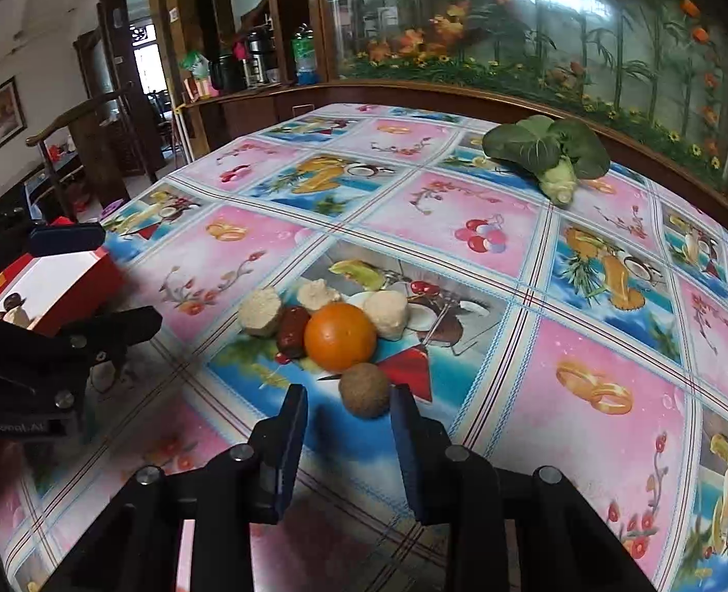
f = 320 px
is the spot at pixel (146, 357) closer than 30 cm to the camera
yep
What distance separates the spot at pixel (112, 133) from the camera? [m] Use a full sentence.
From the viewpoint of this photo, the spot at pixel (112, 133) is 2.696 m away.
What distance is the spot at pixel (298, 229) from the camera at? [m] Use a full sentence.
The spot at pixel (298, 229) appears at a camera distance of 0.240 m.
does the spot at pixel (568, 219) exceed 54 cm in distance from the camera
nope
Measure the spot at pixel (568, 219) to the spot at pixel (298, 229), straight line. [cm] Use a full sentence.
The direct distance between the spot at pixel (568, 219) and the spot at pixel (298, 229) works out to 24.5 cm.
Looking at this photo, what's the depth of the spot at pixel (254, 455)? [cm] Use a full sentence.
The depth of the spot at pixel (254, 455) is 7.1 cm.
